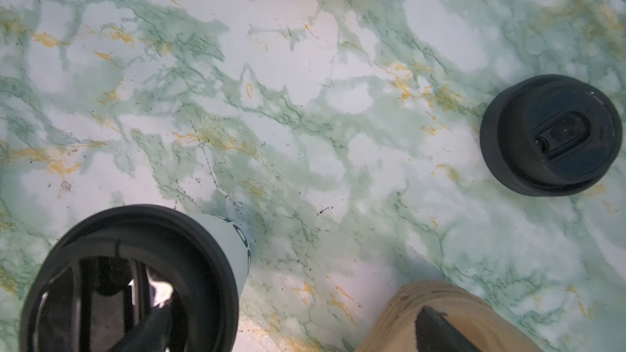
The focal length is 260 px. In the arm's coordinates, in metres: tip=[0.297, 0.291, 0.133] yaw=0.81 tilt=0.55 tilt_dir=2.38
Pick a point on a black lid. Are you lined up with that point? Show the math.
Black lid: pixel (551, 125)
Where the gripper would land: (286, 254)
Offset right in the image ≈ 0.200 m
Offset up in the image ≈ 0.095 m
Image right, in the arm's axes = (cos(yaw), sin(yaw)) = (cos(0.81), sin(0.81)) = (0.689, 0.724)
Image up, in the arm's axes = (-sin(yaw), cos(yaw)) = (-0.724, 0.689)
Move = offset right × image right + offset up × image up = 0.200 × (0.689, 0.724) + 0.095 × (-0.724, 0.689) = (0.069, 0.210) m
Target = tip + move = (0.297, 0.291) + (0.069, 0.210) = (0.366, 0.501) m
Distance to move = √(0.069² + 0.210²) = 0.221 m
Lined up (within 0.02 m)? 0.221 ≥ 0.02, so no
